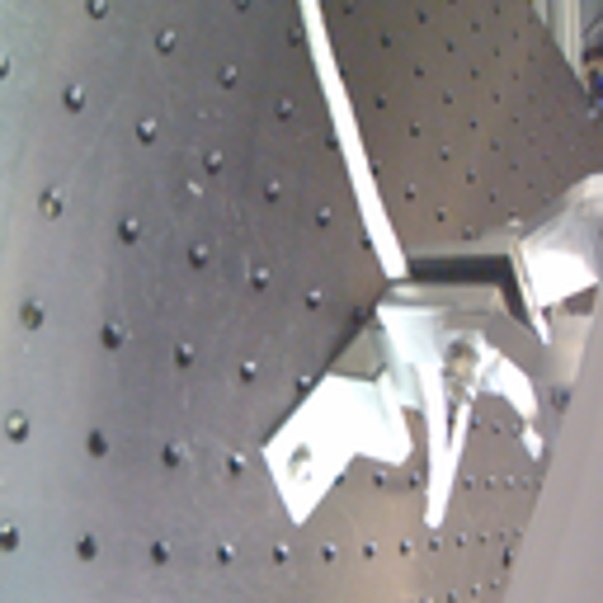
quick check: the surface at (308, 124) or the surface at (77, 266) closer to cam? surface at (77, 266)
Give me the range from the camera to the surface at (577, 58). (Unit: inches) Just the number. 20.8
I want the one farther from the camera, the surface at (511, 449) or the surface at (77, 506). surface at (511, 449)
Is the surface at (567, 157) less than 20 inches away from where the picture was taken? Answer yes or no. Yes
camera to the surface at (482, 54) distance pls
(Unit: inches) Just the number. 10.6
